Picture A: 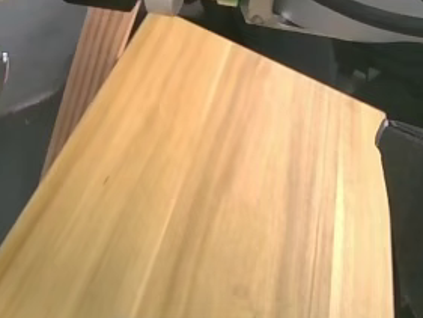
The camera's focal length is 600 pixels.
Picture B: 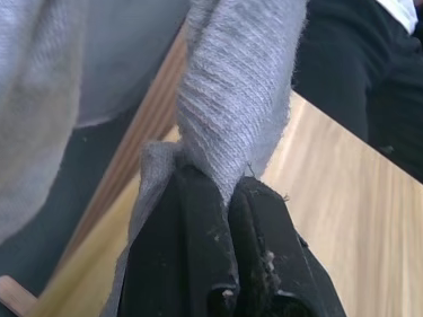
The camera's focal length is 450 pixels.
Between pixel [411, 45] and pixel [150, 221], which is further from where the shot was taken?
pixel [411, 45]
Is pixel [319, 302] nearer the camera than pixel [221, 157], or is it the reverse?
pixel [319, 302]
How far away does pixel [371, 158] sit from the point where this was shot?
418 mm
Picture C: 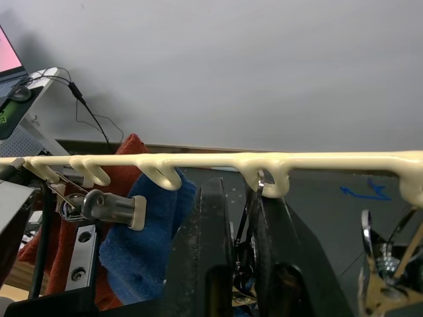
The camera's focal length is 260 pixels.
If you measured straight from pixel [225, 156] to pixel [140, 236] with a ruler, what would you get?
75 mm
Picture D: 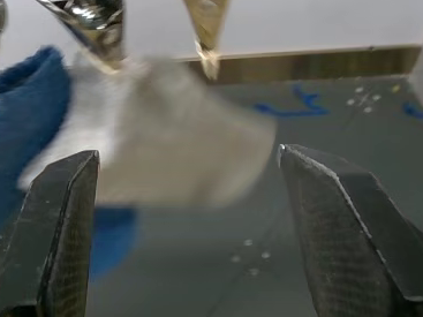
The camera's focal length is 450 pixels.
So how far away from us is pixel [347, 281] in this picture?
78 mm
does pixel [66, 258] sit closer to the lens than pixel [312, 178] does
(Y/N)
Y
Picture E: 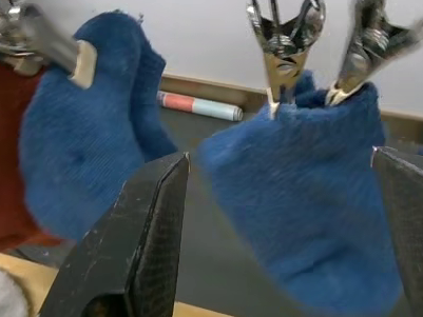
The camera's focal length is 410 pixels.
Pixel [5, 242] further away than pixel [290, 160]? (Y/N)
Y
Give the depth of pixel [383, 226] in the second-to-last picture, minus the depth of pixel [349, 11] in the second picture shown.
-795 mm
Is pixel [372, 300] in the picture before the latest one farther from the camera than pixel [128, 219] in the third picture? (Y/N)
N
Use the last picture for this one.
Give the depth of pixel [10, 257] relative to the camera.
381 mm
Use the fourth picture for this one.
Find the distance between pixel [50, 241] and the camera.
66 mm
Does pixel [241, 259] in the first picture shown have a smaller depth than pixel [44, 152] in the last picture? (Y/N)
N
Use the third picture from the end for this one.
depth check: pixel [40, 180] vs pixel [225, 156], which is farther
pixel [40, 180]
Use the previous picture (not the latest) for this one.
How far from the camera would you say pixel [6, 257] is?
64 mm
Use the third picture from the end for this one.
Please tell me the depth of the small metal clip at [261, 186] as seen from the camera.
78 mm
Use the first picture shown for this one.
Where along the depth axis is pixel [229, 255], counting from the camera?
439 mm
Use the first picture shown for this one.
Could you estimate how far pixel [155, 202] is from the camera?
454 mm
